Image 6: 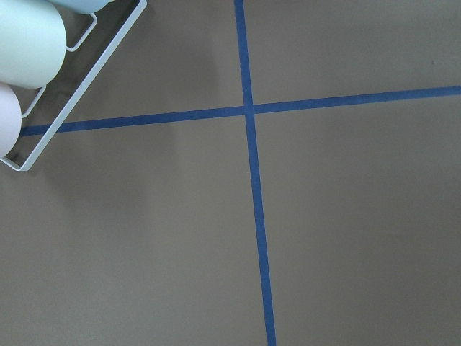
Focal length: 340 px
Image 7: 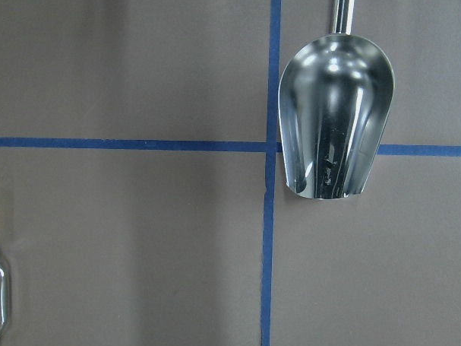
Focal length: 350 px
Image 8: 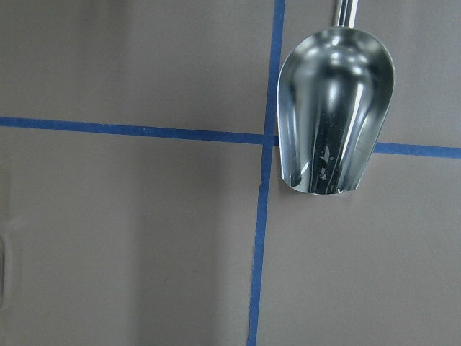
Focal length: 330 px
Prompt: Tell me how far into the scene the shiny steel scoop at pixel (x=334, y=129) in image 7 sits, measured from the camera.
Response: around 31.5 centimeters

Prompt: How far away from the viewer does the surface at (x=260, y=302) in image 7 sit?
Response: around 35.5 centimeters

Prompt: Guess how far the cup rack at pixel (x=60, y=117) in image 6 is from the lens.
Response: around 35.3 centimeters

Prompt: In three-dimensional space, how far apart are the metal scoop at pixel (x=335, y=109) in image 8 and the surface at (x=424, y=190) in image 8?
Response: around 12.2 centimeters

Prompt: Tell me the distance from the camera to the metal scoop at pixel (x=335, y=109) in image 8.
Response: around 29.5 centimeters

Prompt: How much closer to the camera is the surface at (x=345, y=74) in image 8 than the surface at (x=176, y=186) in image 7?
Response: 7.0 centimeters

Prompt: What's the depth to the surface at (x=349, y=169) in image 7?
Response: around 31.8 centimeters

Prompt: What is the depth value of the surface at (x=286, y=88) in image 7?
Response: around 30.8 centimeters

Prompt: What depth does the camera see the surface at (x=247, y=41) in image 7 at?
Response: around 34.5 centimeters

